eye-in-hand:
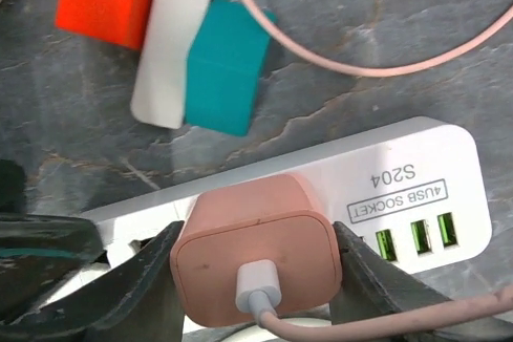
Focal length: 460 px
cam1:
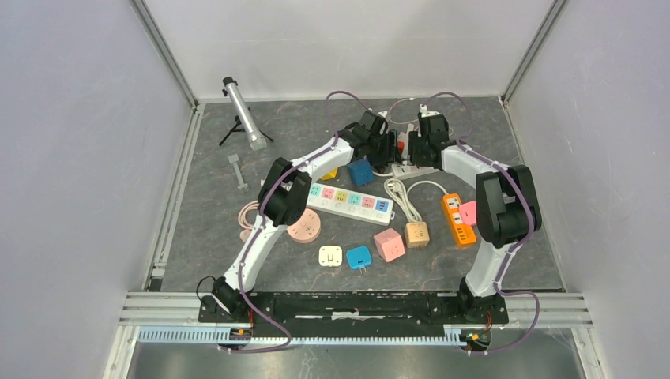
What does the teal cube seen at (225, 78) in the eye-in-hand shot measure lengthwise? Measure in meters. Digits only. 0.048
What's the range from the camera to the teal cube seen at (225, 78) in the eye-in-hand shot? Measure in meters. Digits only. 0.159
